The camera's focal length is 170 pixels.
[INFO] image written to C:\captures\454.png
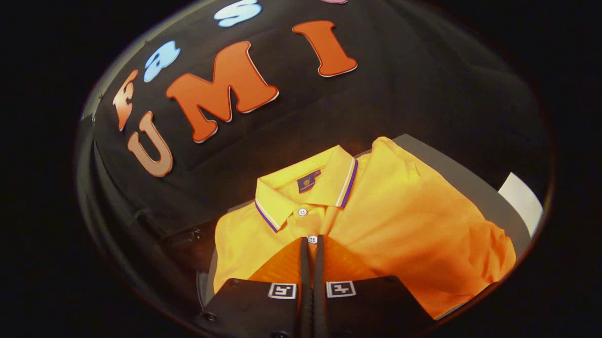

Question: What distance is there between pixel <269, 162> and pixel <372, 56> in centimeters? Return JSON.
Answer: {"estimate_cm": 67}

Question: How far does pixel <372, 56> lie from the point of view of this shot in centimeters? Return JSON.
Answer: {"estimate_cm": 48}

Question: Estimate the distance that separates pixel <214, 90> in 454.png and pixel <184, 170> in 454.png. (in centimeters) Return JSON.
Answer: {"estimate_cm": 41}

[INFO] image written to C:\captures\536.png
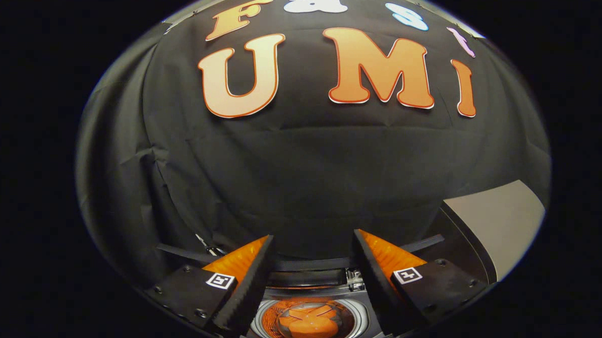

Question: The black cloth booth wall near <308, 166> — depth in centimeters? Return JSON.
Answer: {"estimate_cm": 52}

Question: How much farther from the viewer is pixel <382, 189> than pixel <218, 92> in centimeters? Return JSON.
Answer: {"estimate_cm": 9}

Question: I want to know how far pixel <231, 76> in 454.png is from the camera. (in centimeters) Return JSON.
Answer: {"estimate_cm": 46}

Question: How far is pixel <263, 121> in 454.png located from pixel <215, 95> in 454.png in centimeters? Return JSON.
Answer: {"estimate_cm": 23}

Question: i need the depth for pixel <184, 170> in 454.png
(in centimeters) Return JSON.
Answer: {"estimate_cm": 61}

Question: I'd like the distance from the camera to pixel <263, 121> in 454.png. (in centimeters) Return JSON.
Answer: {"estimate_cm": 56}

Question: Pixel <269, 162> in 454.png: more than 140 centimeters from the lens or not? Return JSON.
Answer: {"estimate": false}

